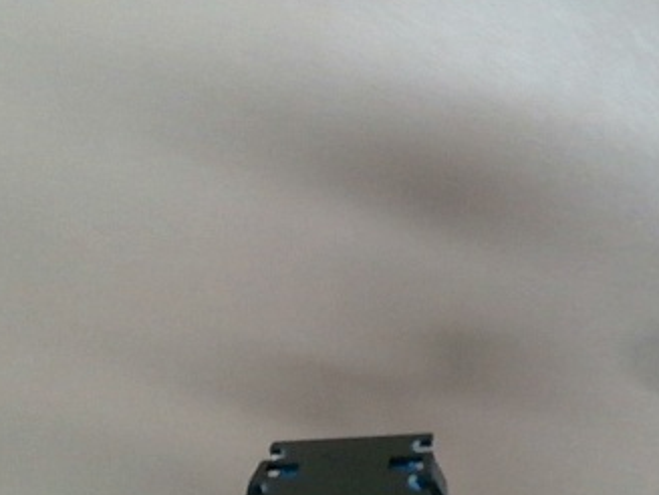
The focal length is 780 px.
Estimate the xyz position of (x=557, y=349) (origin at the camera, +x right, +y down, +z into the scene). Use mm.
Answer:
(89, 40, 295)

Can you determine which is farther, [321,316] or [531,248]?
[321,316]

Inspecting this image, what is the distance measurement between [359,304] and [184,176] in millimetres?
84

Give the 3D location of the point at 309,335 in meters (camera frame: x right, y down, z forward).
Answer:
(-0.007, 0.035, 0.313)

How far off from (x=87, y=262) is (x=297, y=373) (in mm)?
95

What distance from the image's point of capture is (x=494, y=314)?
29.7cm

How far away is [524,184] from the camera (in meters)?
0.285

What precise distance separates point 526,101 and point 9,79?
19.6 centimetres

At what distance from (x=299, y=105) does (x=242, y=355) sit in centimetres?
10.2

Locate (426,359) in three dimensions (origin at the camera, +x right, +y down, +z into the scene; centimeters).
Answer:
(3.9, 4.4, 30.5)

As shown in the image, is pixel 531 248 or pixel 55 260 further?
pixel 55 260

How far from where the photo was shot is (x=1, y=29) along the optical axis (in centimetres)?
31.2

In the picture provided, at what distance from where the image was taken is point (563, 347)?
294mm

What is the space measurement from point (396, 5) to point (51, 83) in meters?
0.134

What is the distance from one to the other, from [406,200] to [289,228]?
47 mm

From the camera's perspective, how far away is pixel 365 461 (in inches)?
5.97

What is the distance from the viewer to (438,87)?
284 millimetres

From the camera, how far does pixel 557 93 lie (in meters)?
0.277

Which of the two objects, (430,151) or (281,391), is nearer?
(430,151)

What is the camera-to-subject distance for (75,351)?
33.3 centimetres

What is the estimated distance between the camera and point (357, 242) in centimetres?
30.2
